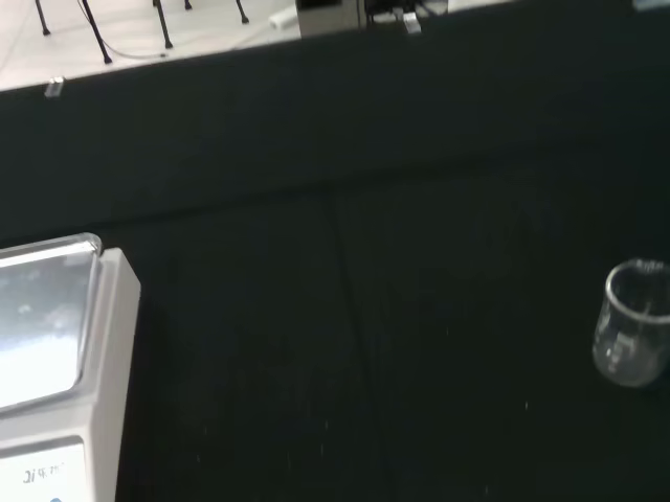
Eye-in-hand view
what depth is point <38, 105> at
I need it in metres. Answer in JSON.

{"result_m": 0.868}

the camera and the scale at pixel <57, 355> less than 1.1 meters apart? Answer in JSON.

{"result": true}

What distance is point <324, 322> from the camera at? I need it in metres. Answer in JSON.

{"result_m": 0.540}

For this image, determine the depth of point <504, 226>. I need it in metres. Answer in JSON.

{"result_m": 0.598}

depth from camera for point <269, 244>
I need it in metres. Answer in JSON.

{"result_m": 0.618}

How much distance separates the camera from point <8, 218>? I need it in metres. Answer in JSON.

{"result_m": 0.696}

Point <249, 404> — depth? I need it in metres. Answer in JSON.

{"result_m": 0.492}

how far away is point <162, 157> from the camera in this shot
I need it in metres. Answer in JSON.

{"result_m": 0.745}

